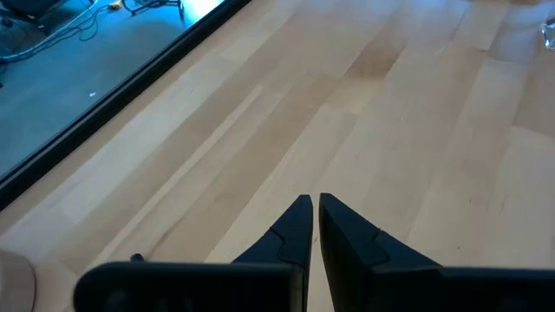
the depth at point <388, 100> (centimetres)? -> 33.6 cm
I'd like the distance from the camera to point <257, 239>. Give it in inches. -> 2.7 in
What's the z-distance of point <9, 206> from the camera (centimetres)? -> 31.9 cm
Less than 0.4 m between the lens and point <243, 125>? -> yes
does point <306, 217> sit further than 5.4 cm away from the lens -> yes
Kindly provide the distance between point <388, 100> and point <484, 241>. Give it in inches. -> 7.0 in
